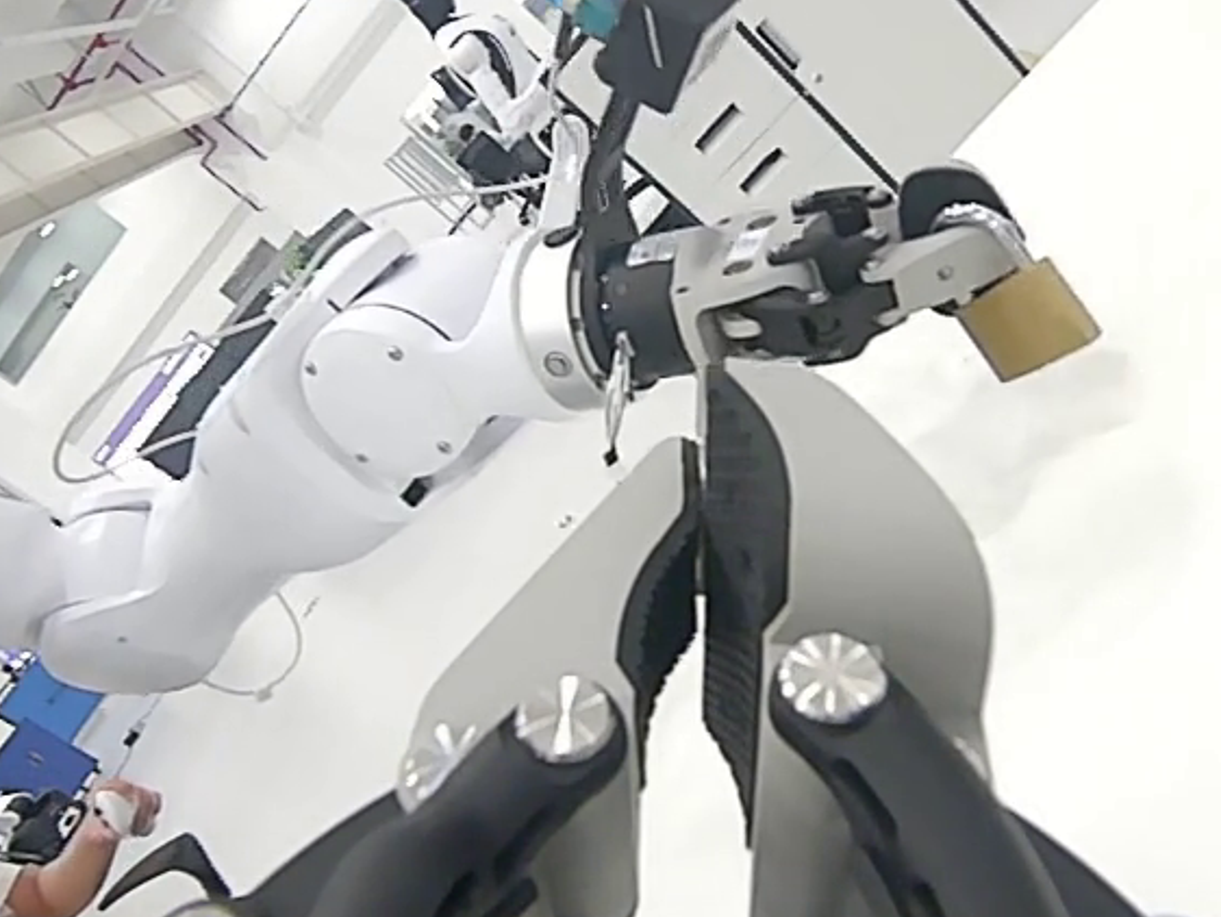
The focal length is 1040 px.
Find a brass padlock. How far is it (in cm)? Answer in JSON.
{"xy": [1033, 320], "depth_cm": 37.3}
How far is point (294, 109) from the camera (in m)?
5.887
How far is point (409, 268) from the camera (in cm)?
42.7
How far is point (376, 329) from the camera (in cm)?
39.8
